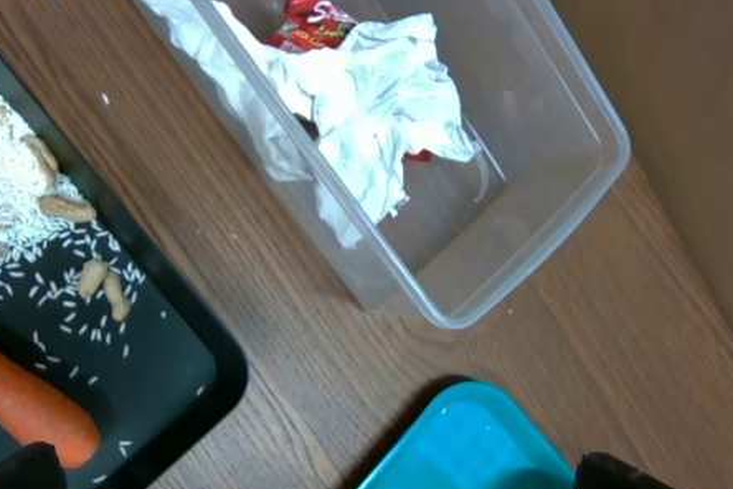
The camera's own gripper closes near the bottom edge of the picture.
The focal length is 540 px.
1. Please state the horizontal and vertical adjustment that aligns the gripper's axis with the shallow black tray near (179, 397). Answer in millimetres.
left: 84 mm, down: 127 mm
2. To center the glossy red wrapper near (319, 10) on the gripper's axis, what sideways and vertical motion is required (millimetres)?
left: 1 mm, up: 79 mm
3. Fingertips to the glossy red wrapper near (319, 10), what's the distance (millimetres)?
301 mm
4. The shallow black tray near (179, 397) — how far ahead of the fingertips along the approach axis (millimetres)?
185 mm
